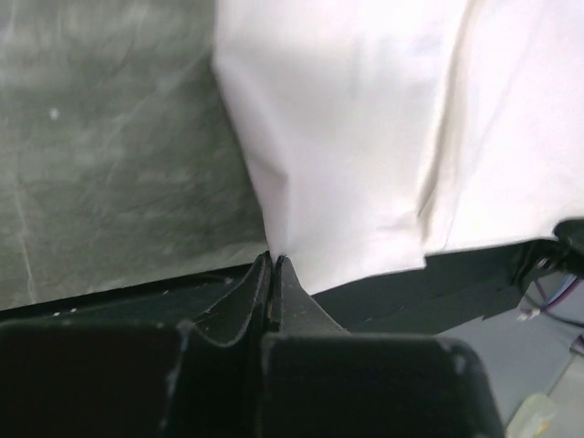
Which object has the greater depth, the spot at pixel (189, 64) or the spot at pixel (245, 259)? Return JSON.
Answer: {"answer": "spot at pixel (245, 259)"}
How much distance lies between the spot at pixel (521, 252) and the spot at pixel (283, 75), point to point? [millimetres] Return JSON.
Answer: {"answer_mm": 312}
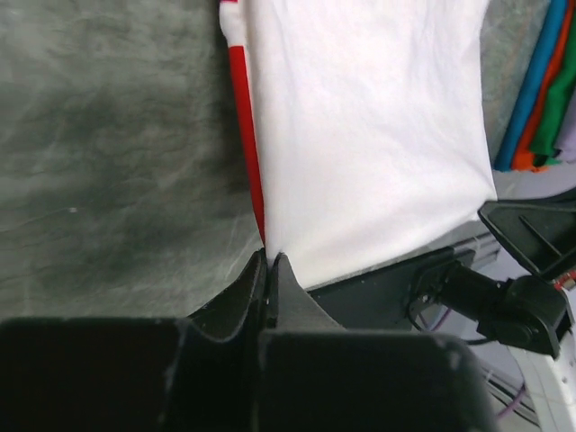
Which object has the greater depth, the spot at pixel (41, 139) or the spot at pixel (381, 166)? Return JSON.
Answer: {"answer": "spot at pixel (381, 166)"}
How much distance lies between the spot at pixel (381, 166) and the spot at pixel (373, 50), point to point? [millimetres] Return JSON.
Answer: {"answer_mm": 73}
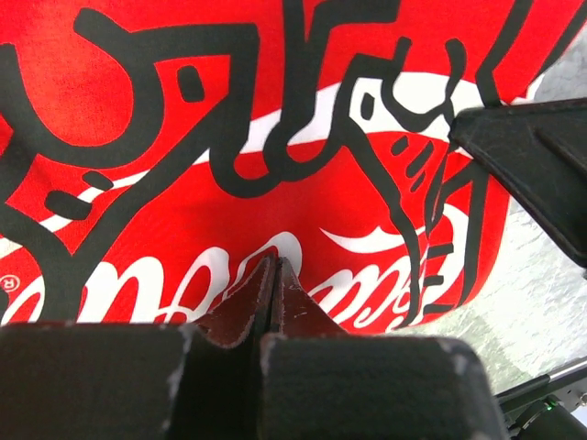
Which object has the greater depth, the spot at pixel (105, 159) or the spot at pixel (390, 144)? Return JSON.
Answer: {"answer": "spot at pixel (390, 144)"}
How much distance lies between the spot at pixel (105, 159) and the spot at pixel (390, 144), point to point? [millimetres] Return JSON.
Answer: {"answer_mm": 102}
